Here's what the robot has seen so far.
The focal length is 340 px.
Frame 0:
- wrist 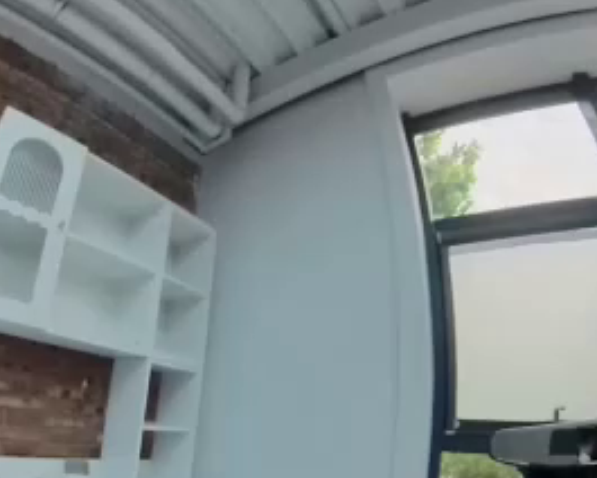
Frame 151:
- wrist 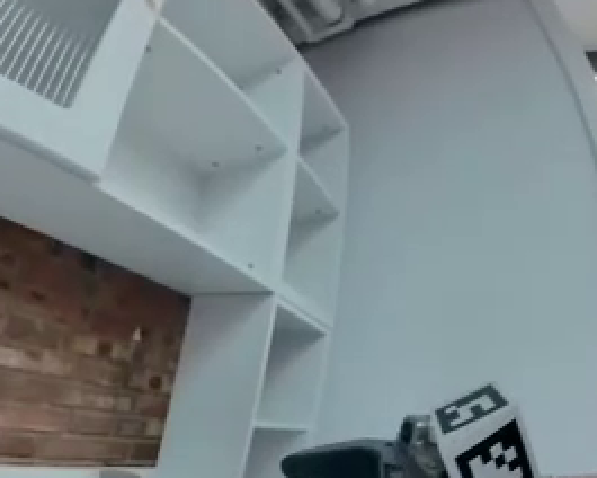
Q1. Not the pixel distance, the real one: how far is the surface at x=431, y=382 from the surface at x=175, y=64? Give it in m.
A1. 0.90 m

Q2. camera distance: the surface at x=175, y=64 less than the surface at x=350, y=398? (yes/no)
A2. yes

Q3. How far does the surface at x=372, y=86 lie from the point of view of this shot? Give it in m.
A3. 1.43 m

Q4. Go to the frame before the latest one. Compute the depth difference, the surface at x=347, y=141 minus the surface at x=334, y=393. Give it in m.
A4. 0.53 m

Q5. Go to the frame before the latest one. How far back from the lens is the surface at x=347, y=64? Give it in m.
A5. 1.82 m

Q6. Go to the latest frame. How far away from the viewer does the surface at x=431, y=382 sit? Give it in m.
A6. 0.85 m

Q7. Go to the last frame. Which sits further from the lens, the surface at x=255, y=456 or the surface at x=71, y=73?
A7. the surface at x=255, y=456

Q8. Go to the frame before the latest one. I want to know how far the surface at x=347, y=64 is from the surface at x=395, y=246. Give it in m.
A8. 1.00 m

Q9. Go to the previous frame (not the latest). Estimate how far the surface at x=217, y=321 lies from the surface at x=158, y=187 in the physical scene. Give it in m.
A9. 0.81 m

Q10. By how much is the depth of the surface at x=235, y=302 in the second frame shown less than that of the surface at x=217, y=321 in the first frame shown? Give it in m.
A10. 0.83 m

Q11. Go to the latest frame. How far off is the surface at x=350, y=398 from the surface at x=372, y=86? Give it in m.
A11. 1.15 m

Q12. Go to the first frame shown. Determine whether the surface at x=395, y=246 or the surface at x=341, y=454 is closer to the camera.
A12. the surface at x=341, y=454

